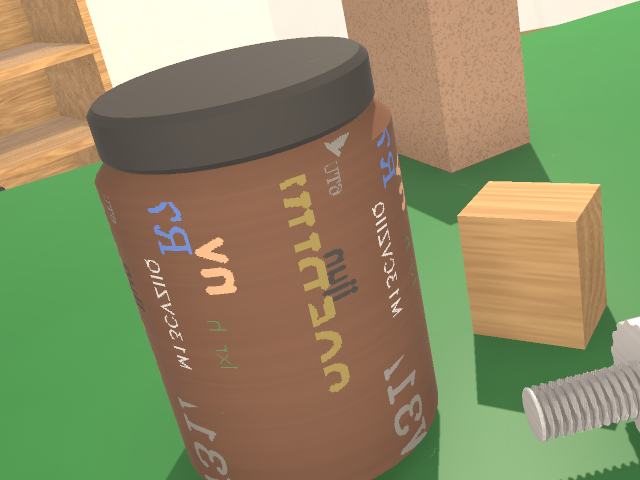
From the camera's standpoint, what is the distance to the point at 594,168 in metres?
0.411

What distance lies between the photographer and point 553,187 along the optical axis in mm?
278

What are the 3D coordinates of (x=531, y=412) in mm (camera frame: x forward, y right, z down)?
(216, 59, 48)

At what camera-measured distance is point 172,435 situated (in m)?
0.273

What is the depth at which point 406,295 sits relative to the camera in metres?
0.221

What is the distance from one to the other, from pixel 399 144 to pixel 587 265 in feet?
0.778

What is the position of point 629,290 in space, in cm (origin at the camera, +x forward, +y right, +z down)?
(29.8, 11.9, 1.9)

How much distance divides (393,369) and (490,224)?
7.4 cm

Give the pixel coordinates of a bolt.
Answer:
(590, 392)

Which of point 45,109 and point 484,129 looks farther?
point 45,109

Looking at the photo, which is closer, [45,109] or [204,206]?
[204,206]

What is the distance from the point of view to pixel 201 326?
202 mm

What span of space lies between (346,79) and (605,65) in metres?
0.452

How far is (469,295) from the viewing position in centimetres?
28.6

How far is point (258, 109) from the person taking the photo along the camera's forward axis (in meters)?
0.180

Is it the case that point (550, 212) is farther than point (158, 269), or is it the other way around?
point (550, 212)

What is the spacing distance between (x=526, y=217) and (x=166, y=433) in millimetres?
147

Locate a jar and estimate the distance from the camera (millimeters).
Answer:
(271, 258), 191 millimeters

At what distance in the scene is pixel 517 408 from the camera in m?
0.249
